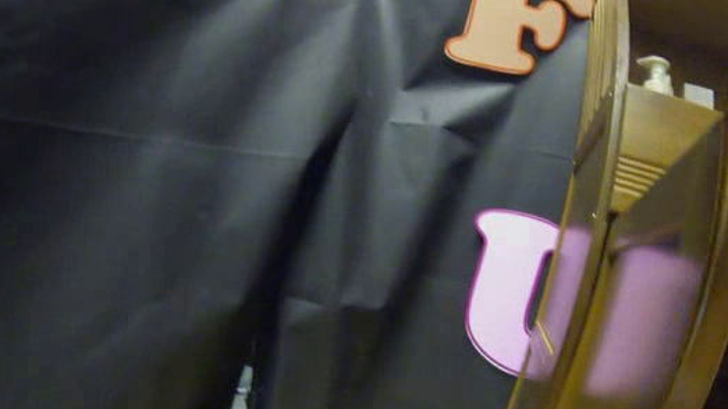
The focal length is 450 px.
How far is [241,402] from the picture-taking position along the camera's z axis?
0.630 m

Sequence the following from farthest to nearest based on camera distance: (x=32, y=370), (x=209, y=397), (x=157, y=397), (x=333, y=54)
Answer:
(x=333, y=54)
(x=209, y=397)
(x=157, y=397)
(x=32, y=370)

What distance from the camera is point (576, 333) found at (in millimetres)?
331

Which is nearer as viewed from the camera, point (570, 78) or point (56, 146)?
point (56, 146)

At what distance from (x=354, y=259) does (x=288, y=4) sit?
0.468m

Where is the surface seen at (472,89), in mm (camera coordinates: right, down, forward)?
(188, -244, 770)

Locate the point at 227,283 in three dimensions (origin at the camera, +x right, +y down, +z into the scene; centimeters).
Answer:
(-16.5, 10.1, 51.1)

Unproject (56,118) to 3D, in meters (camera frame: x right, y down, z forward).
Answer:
(-0.276, -0.114, 0.338)

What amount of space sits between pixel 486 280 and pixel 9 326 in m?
0.659

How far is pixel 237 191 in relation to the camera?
51.6 centimetres

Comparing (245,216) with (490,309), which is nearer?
(245,216)

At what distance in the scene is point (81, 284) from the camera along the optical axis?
362 millimetres

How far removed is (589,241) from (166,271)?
1.377 feet

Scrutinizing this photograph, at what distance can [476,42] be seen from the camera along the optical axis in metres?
0.795

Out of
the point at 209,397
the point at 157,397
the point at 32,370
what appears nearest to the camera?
the point at 32,370

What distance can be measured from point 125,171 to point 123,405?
287 millimetres

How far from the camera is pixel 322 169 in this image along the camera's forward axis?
678 millimetres

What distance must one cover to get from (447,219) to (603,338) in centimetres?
47.6

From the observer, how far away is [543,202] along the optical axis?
708 millimetres

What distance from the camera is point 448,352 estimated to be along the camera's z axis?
70.0 cm

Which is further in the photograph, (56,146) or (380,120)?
(380,120)

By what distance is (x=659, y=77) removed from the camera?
1.792 feet

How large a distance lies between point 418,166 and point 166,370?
0.512 meters
